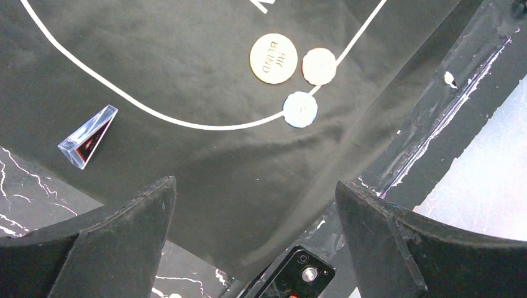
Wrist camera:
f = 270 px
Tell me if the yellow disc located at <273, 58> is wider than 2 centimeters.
yes

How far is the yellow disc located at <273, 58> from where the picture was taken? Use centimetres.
28.3

